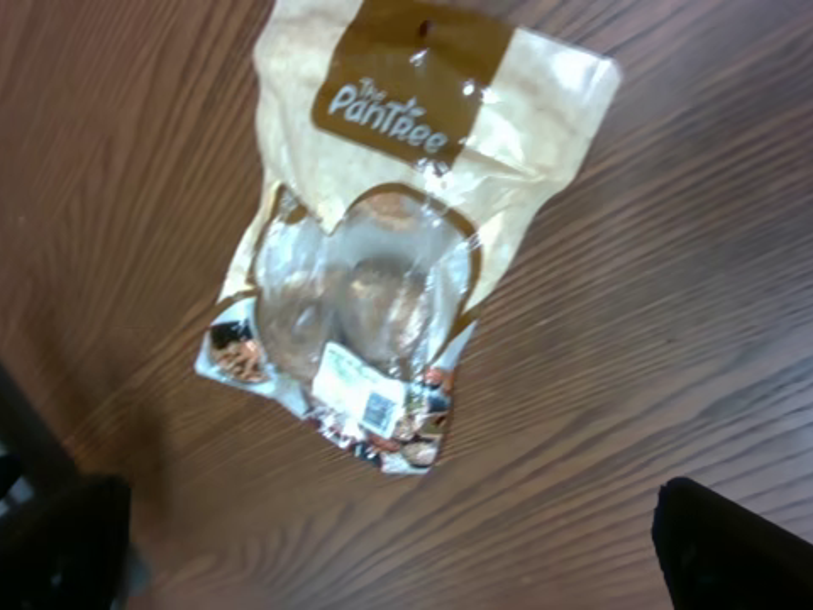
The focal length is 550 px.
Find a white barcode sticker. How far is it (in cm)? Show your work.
Location: (356, 390)
Edges: (321, 367), (399, 415)
Size in the image = √((399 − 321)² + (415 − 367)²) = 92 px
Real size ≈ 4.8 cm
Depth = focal length × real size ÷ size in the image = 550 × 4.8 ÷ 92 = 28.7 cm
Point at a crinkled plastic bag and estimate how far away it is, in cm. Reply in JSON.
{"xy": [431, 109], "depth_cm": 22.1}
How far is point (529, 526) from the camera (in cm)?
29.6
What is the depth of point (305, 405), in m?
0.31
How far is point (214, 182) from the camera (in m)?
0.32
